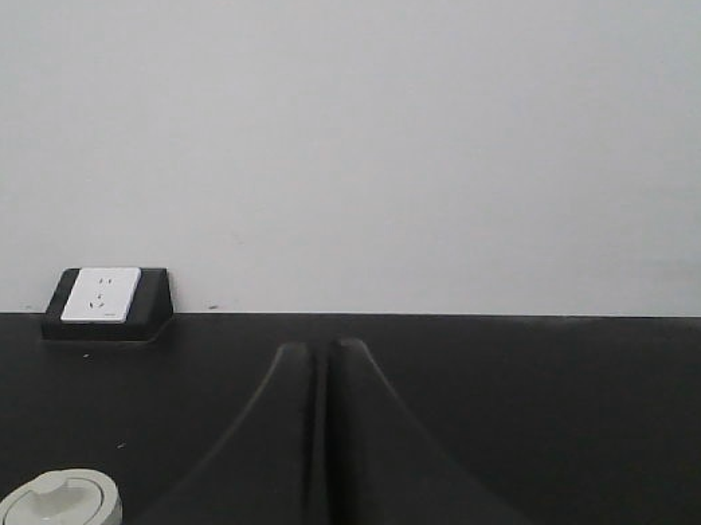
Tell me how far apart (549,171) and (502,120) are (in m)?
0.088

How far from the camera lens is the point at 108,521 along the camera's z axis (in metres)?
0.433

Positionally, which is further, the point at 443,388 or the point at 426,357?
the point at 426,357

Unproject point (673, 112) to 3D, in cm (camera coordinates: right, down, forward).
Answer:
(37.9, -17.8, 79.6)

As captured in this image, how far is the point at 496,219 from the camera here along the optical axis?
0.856 metres

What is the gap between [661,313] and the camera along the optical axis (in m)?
0.884

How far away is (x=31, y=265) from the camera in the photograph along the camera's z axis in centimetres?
92.8

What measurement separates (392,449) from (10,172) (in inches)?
36.90

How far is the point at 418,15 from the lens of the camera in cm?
76.8

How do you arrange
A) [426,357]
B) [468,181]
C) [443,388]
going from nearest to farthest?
1. [443,388]
2. [426,357]
3. [468,181]

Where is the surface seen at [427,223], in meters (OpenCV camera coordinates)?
(0.100, -0.051, 0.863)

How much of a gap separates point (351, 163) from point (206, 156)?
0.623ft

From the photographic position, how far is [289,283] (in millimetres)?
906

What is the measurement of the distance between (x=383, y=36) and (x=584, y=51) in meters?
0.233

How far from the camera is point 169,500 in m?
0.071

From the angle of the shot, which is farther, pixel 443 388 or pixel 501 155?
pixel 501 155

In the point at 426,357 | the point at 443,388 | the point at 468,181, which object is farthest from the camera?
the point at 468,181

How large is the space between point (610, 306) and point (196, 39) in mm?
627

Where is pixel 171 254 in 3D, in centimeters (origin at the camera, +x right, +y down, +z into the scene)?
(-24.7, -1.1, 90.5)

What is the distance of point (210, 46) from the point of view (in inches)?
31.46

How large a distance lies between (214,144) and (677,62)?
0.561 m

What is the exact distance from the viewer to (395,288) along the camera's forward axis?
2.942ft

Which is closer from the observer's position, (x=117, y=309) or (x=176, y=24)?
(x=176, y=24)
